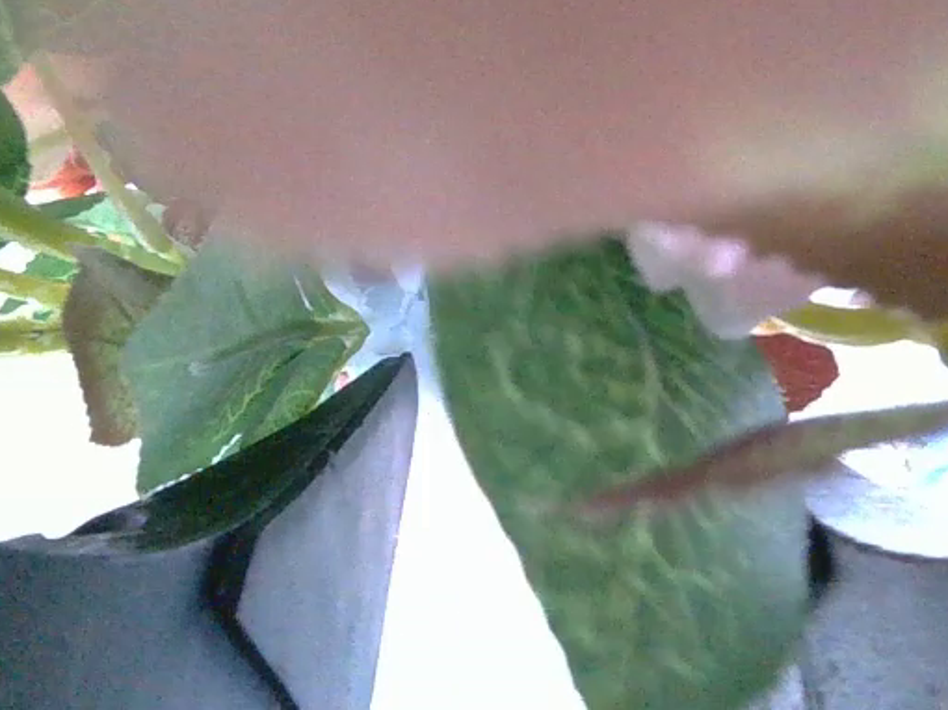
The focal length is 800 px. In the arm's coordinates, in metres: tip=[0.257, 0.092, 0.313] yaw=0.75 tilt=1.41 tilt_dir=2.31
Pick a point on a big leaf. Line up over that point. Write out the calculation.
Big leaf: at (623, 370)
Spot straight below the gripper: (525, 373)
Error right in the image ≈ 0.006 m
Error up in the image ≈ -0.027 m
Image right, in the arm's axes = (cos(yaw), sin(yaw)) = (cos(0.75), sin(0.75)) = (0.732, 0.682)
Image up, in the arm's axes = (-sin(yaw), cos(yaw)) = (-0.682, 0.732)
Move = error right · image right + error up · image up = 0.006 · (0.732, 0.682) + (-0.027) · (-0.682, 0.732) = (0.023, -0.016) m
New position = tip + move = (0.257, 0.092) + (0.023, -0.016) = (0.280, 0.076) m
Length of the move = √(0.023² + (-0.016)²) = 0.028 m
Lined up already (within 0.02 m)? 0.028 ≥ 0.02, so no
